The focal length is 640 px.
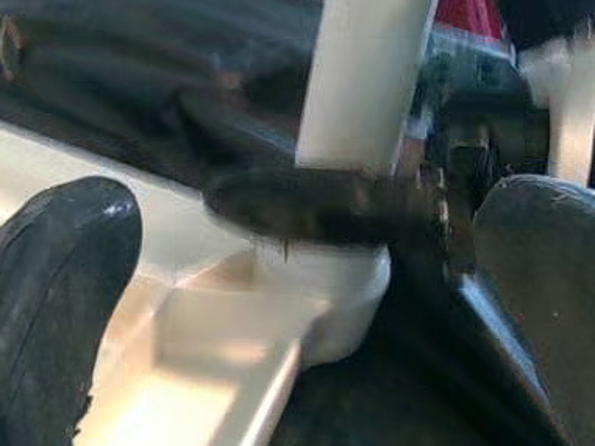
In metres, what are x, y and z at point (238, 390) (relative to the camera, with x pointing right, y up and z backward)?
(-0.021, -0.058, -0.224)

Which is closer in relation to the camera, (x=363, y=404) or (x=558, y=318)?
(x=558, y=318)

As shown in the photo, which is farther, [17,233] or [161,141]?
[161,141]

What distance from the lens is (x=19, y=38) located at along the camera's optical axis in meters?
0.393

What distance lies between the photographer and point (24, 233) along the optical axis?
0.238ft

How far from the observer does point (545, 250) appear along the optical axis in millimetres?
88

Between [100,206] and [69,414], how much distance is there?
2.7cm

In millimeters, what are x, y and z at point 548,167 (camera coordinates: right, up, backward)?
(75, 17, -192)

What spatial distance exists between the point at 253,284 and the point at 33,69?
224 mm

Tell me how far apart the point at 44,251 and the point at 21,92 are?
1.033 feet

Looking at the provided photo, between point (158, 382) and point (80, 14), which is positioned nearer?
point (158, 382)

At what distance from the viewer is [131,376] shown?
0.713 ft

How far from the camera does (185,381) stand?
0.737 feet

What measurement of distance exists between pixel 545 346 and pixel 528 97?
126 millimetres

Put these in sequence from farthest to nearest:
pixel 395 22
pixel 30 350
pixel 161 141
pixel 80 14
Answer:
pixel 80 14, pixel 161 141, pixel 395 22, pixel 30 350

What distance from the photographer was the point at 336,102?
0.721ft

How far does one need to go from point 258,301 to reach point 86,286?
15.7 centimetres

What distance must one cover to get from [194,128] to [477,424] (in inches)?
8.28

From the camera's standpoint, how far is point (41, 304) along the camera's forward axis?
0.066 m

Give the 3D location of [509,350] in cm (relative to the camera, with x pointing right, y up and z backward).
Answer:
(8.2, -4.9, -25.2)

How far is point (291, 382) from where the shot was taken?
0.238 m

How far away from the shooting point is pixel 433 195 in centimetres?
20.0

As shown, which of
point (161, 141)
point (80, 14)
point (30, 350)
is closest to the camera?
point (30, 350)
